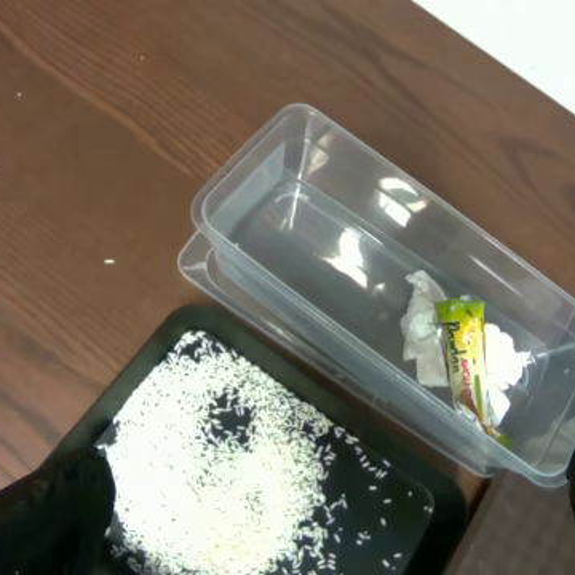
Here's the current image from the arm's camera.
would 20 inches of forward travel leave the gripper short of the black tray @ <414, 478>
No.
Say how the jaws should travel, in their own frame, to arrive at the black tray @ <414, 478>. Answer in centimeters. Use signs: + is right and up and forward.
(6, -25, 24)
